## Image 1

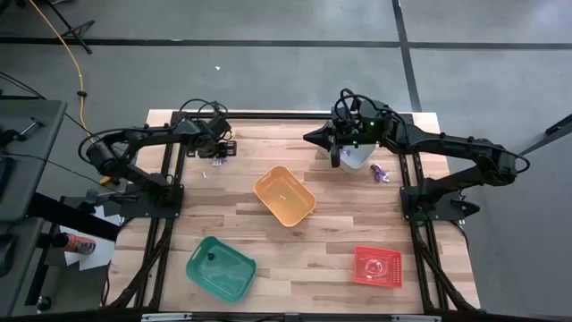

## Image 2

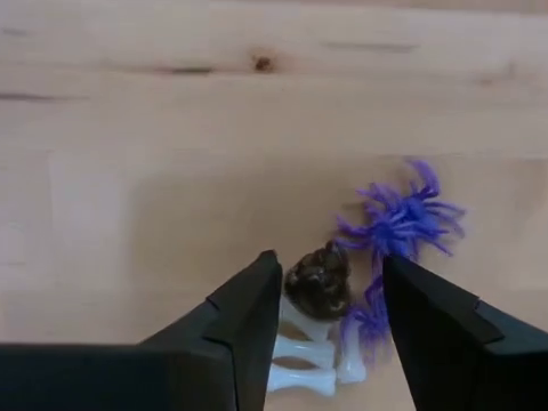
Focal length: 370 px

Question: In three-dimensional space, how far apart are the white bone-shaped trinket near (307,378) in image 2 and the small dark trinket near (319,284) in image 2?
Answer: 3.7 cm

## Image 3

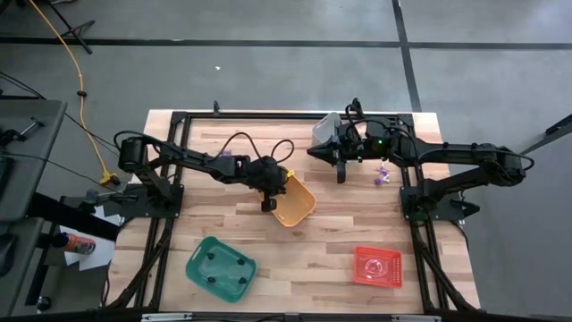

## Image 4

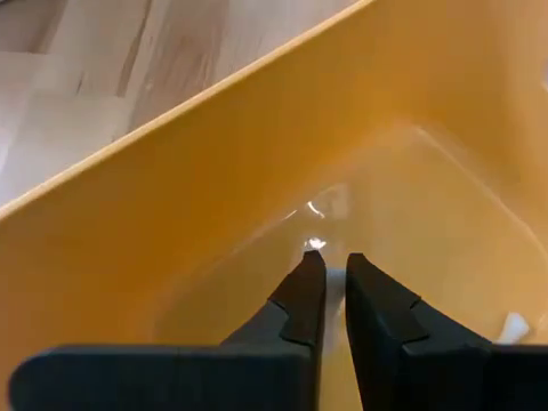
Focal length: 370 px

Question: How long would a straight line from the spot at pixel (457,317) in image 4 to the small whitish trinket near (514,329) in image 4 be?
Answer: 2.4 cm

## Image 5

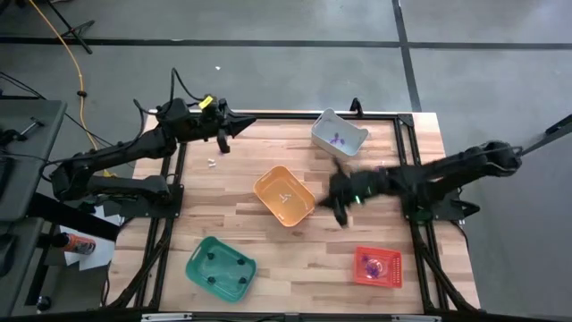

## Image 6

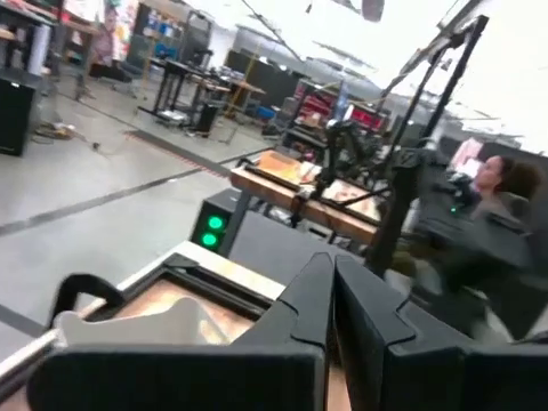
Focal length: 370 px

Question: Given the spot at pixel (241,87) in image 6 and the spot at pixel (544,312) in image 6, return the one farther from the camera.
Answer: The spot at pixel (241,87) in image 6

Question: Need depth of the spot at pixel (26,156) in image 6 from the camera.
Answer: 319.6 cm

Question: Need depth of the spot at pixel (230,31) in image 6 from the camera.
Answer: 536.2 cm

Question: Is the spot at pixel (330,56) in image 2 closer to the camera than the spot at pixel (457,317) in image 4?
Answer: Yes

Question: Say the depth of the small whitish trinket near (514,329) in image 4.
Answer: 14.7 cm

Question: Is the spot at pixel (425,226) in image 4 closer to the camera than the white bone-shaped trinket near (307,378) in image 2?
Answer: No

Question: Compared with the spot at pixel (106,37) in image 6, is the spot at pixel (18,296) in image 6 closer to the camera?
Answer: Yes

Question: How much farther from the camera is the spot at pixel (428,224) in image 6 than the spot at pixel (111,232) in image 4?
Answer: 34.2 cm

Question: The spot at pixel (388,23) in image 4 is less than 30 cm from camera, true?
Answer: Yes

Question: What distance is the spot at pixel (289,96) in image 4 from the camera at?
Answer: 12.4 cm

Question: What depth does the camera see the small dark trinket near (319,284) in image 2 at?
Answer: 10.4 cm

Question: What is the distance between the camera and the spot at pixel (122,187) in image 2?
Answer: 11.5 cm

